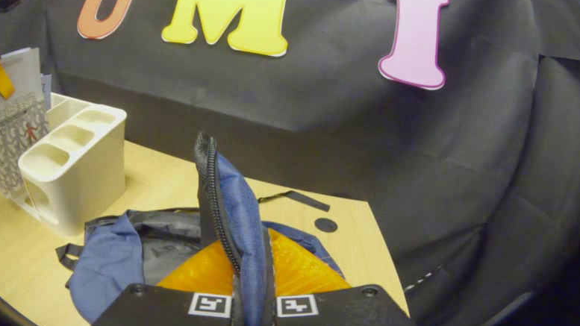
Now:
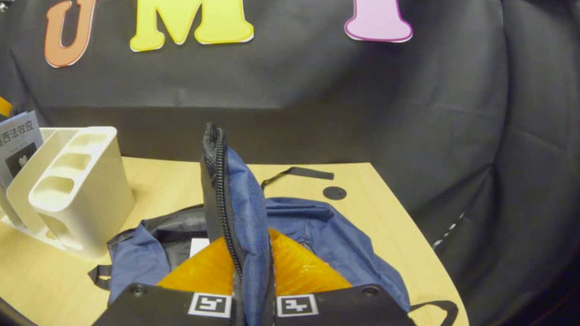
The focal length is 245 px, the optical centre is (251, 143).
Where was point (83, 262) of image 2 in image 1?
[54, 236]
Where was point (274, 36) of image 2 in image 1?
[306, 57]
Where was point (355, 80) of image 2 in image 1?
[375, 117]
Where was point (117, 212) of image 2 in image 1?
[105, 196]
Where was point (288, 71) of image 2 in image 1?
[311, 94]
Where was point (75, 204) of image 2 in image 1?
[64, 178]
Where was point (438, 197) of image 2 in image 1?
[423, 246]
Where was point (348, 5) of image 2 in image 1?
[388, 41]
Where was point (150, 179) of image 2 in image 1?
[147, 170]
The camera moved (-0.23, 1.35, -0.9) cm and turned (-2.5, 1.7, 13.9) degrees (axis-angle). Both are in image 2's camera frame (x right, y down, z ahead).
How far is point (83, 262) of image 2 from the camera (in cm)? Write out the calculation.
Same point in image 1: (54, 236)
Lens distortion: too large to triangulate
Depth ≈ 29.4 cm
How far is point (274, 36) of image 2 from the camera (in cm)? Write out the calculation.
Same point in image 1: (306, 57)
Lens distortion: too large to triangulate
Depth ≈ 50.4 cm
